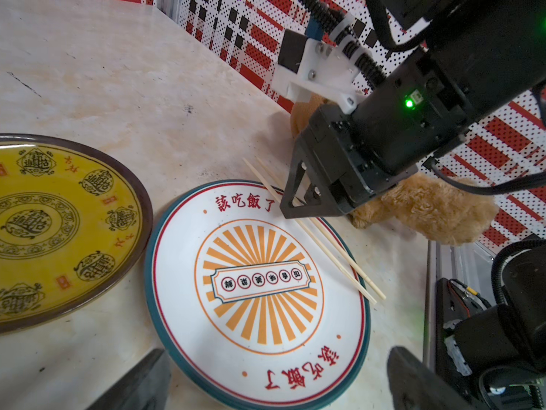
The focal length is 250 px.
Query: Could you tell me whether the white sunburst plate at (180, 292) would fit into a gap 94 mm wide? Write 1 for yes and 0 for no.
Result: 0
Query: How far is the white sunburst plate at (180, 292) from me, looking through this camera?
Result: 182 mm
